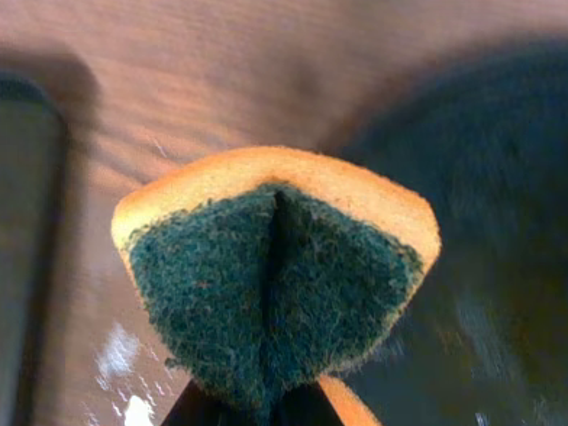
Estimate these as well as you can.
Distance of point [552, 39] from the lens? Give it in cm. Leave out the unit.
28.0

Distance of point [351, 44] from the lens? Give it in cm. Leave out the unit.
27.1

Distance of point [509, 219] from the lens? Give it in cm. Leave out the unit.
27.0

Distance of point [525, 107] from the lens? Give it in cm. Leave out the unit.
27.2

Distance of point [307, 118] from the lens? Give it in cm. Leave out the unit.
26.7

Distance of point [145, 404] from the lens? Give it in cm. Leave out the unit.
25.2

